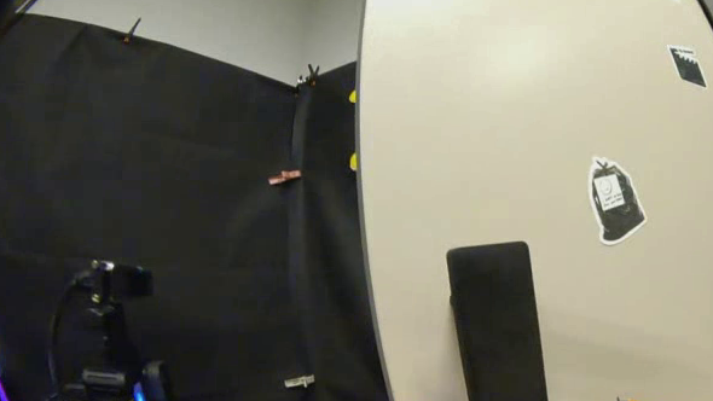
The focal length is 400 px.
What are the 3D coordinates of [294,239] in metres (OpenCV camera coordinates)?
(-0.191, 0.126, 1.149)

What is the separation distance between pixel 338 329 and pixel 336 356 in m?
0.091

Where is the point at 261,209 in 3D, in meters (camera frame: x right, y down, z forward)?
(-0.288, 0.024, 1.135)

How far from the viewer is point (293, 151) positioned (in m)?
1.282

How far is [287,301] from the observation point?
1.078 meters

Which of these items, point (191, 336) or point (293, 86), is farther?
point (293, 86)

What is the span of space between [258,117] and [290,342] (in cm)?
78.1

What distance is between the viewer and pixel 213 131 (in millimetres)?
1124

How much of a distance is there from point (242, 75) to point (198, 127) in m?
0.289

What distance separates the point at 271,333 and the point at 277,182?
50.0cm

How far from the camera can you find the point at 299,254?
3.709 ft

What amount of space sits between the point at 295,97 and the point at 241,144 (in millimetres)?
335

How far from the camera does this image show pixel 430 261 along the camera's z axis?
136mm

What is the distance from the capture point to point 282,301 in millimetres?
1070

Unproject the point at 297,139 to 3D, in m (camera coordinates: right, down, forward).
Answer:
(-0.207, -0.228, 1.285)

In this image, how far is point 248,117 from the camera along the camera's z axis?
1.222 metres

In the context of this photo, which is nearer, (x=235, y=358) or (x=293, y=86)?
(x=235, y=358)

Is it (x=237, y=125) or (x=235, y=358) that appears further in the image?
(x=237, y=125)

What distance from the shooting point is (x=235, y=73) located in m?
1.242

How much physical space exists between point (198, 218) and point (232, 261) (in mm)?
164

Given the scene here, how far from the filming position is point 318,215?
44.78 inches
